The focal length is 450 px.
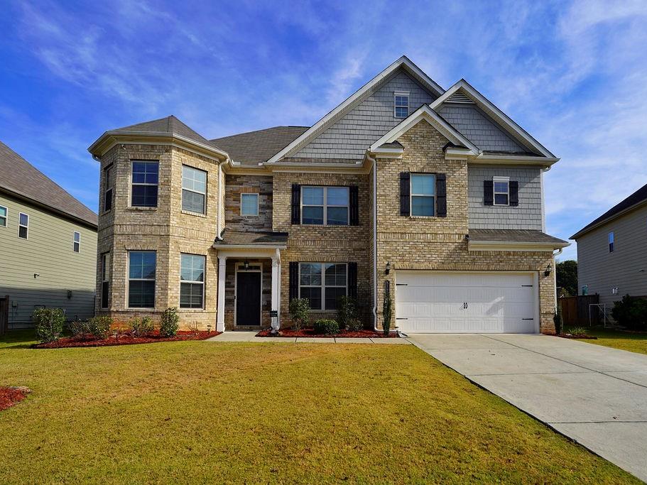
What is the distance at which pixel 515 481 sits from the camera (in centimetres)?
418

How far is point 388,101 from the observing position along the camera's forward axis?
58.4 ft

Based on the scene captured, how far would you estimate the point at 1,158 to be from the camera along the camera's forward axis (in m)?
20.1

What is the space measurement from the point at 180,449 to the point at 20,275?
1776 cm

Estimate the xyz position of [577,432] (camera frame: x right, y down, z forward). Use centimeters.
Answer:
(308, 230, 542)

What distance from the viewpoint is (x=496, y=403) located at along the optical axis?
21.7 ft

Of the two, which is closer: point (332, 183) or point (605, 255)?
point (332, 183)

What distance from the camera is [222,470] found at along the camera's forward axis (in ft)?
14.6

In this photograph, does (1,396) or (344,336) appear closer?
(1,396)

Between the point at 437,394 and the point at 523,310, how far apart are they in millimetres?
10104

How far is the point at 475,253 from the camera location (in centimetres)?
1548

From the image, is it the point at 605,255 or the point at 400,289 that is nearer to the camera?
the point at 400,289

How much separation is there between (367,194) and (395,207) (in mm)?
1826

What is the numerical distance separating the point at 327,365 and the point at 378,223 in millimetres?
7225

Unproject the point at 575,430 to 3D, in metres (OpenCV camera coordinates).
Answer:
(3.08, 2.30, 5.47)

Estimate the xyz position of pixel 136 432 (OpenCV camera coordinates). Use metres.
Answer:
(-2.24, 2.27, 5.50)

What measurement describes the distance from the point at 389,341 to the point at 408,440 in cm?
810

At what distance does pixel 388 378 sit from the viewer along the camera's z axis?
803cm

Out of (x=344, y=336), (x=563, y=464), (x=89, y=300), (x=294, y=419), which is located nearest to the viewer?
(x=563, y=464)

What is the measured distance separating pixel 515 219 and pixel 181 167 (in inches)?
476

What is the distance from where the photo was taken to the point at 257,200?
17322 millimetres

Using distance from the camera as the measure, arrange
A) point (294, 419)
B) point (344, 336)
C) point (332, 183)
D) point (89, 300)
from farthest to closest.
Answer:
point (89, 300)
point (332, 183)
point (344, 336)
point (294, 419)

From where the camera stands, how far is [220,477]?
4.30 m
